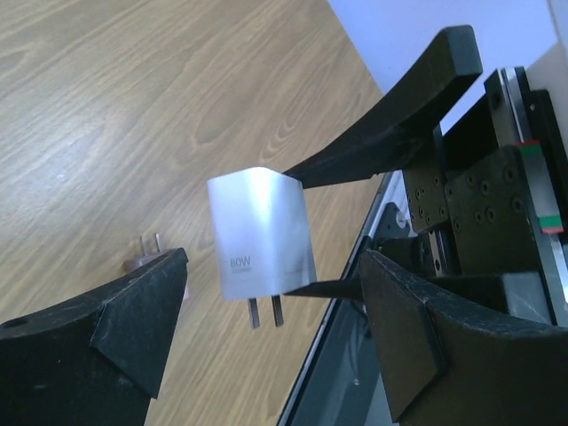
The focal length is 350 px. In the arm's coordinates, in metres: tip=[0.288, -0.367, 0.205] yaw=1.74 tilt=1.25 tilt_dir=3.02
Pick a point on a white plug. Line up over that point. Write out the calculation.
White plug: at (262, 232)
Spot straight below the gripper: (272, 255)
Offset right in the image ≈ -0.006 m
Offset up in the image ≈ 0.009 m
Image right, in the arm's axes = (cos(yaw), sin(yaw)) = (cos(1.74), sin(1.74)) = (-0.168, 0.986)
Image up, in the arm's axes = (-sin(yaw), cos(yaw)) = (-0.986, -0.168)
Move = offset right · image right + offset up · image up = -0.006 · (-0.168, 0.986) + 0.009 · (-0.986, -0.168) = (-0.008, -0.007) m
New position = tip + move = (0.288, -0.367) + (-0.008, -0.007) = (0.280, -0.374) m
Length of the move = √((-0.008)² + (-0.007)²) = 0.011 m
Lined up already (within 0.02 m)? 0.011 < 0.02, so yes
